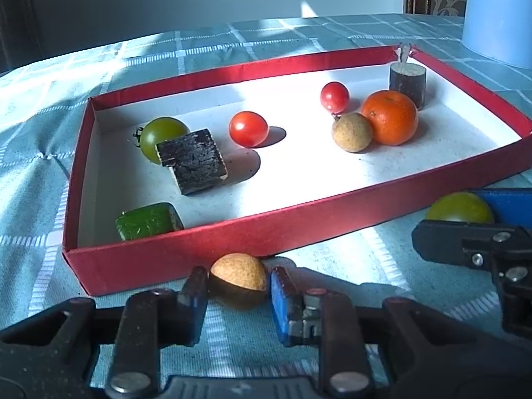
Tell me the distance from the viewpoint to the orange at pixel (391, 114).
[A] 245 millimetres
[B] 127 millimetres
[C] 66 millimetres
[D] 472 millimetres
[A]
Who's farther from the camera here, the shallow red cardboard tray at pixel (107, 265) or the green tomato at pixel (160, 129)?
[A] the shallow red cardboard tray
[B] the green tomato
[B]
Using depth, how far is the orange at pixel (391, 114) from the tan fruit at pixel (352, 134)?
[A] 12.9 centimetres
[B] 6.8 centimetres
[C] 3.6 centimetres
[C]
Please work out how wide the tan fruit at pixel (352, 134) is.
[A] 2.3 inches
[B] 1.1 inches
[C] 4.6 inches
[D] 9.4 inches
[B]
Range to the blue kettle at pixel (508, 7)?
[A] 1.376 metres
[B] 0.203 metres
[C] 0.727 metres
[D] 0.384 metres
[D]
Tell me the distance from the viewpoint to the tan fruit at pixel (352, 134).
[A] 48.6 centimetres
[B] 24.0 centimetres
[B]
